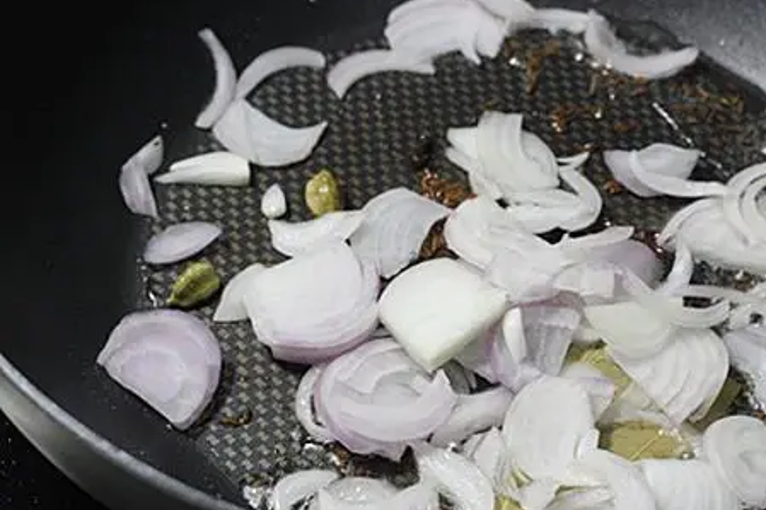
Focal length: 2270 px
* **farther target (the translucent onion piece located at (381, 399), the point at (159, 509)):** translucent onion piece located at (381, 399)
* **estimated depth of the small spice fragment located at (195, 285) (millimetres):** 591
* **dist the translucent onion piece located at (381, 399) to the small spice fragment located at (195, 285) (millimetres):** 64
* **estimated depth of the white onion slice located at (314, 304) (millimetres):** 579
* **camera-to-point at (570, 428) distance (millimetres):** 549
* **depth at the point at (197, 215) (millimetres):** 617
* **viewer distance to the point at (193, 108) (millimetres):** 643
